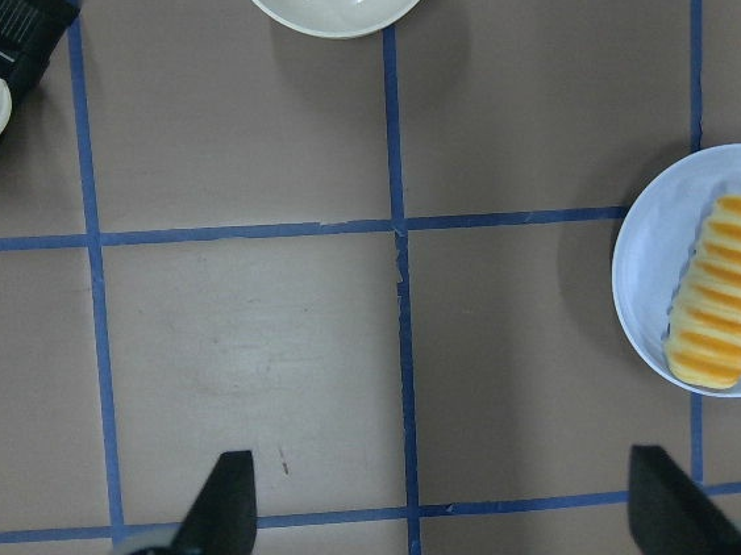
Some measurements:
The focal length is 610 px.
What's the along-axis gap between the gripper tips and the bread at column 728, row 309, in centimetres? That'd be 30.5 cm.
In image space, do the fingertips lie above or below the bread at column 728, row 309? In the picture, the fingertips are below the bread at column 728, row 309.
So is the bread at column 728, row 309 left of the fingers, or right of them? The bread at column 728, row 309? right.
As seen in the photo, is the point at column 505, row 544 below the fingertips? Yes.
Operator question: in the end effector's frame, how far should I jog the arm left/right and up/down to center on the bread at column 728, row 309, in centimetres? Move the gripper 24.7 cm right and 2.8 cm down.
